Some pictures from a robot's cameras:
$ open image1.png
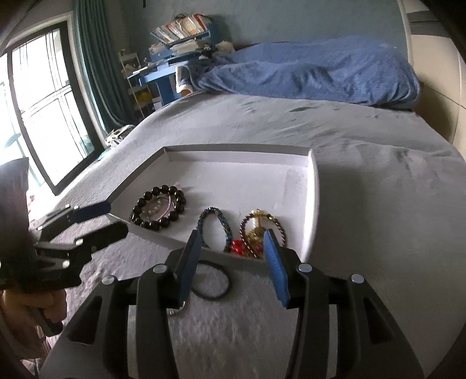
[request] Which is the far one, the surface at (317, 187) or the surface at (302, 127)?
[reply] surface at (302, 127)
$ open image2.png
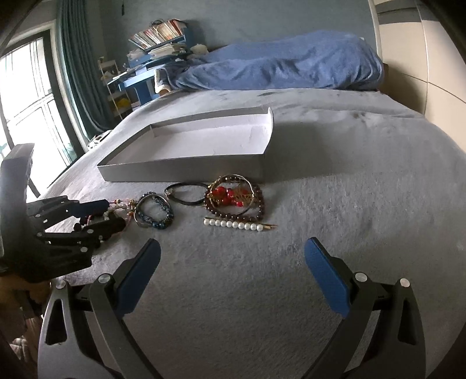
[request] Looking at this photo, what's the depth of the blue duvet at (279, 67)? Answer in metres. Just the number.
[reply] 0.770
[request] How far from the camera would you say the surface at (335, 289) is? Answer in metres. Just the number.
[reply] 0.063
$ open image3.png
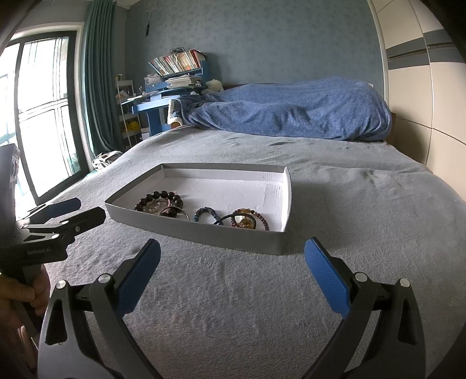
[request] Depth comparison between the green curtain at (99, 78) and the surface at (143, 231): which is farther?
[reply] green curtain at (99, 78)
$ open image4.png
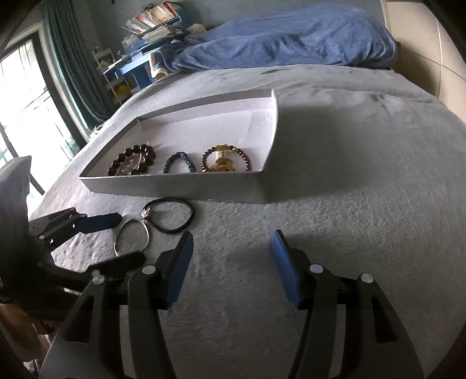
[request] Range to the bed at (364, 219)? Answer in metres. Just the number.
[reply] 0.109
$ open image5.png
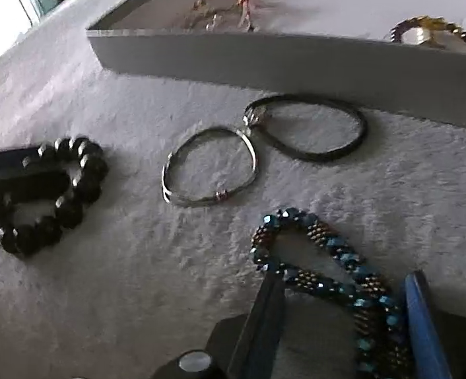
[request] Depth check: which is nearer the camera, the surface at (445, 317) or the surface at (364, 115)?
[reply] surface at (445, 317)
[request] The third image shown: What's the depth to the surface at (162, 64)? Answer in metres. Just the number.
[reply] 1.466
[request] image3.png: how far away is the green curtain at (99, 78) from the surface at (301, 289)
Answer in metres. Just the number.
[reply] 2.380
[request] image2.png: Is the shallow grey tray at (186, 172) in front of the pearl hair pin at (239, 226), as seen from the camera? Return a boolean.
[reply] false
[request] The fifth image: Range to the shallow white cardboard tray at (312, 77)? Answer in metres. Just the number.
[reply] 0.177
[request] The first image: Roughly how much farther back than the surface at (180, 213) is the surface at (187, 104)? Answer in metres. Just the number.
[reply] 0.541
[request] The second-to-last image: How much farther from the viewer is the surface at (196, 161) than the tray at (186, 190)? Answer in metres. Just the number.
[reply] 0.054
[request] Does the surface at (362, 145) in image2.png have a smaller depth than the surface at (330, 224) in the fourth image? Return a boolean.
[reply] false
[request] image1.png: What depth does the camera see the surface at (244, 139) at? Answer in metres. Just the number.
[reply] 0.399
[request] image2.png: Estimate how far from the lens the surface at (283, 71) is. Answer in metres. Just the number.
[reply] 0.768
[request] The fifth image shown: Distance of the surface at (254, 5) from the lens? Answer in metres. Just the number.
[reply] 0.291
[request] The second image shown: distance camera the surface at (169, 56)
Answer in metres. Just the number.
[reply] 1.063
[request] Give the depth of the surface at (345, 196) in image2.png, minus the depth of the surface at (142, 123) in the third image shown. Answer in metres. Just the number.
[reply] -1.873
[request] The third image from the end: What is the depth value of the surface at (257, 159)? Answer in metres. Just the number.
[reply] 0.514
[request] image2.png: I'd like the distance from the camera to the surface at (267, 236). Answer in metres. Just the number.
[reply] 0.144
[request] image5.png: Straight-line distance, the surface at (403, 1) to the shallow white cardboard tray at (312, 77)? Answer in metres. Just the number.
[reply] 0.113
